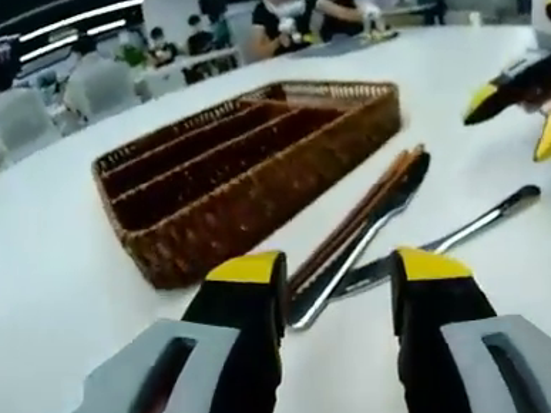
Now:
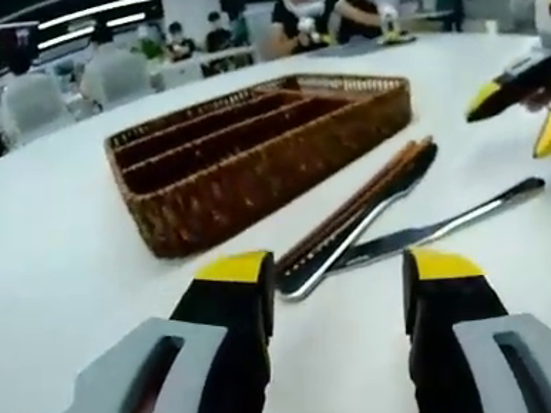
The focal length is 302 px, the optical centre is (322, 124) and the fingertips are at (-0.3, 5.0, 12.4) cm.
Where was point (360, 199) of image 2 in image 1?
[358, 216]
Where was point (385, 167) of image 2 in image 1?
[379, 180]
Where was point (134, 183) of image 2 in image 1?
[125, 214]
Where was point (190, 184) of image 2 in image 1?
[184, 216]
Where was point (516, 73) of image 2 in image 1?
[512, 74]
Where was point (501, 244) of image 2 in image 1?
[501, 256]
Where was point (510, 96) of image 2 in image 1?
[506, 97]
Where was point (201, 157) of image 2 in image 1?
[191, 181]
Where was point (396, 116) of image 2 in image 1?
[386, 122]
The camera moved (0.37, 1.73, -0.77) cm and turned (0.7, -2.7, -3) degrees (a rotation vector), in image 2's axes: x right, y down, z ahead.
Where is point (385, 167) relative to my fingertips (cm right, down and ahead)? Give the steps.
Match in image 1: (379, 180)
Lens distortion: small
Without the rotation = (379, 180) rotated by (-0.7, 2.7, 3) degrees = (391, 188)
Parallax in y = 188 − 167 = 21 px
Pixels from centre = 188 − 124 = 64 px
Depth = (focal length × move down − pixels from centre × move ahead) ÷ parallax = (302 × 1.73 − 64 × (-0.77)) ÷ 21 = (522.46 − (-49.28)) ÷ 21 = 571.74 ÷ 21 = 27.2 cm
Right of the camera ≈ 5.8 cm
Down from the camera ≈ 4.0 cm
From the fingertips = (right, down, depth) − fingertips = (5.8, 4.0, 27.2) − (-0.3, 5.0, 12.4) = (6.1, -1.0, 14.8) cm
Would the fingertips close on that exact spot? no
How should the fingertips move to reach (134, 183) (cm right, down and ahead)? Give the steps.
Match in image 1: (125, 214)
Lens distortion: too large to triangulate
Depth by eye ≈ 22.8 cm
Right of the camera ≈ -16.8 cm
Down from the camera ≈ 5.2 cm
From the fingertips = (right, down, depth) − fingertips = (-16.8, 5.2, 22.8) − (-0.3, 5.0, 12.4) = (-16.5, 0.2, 10.4) cm
Would the fingertips close on that exact spot? no
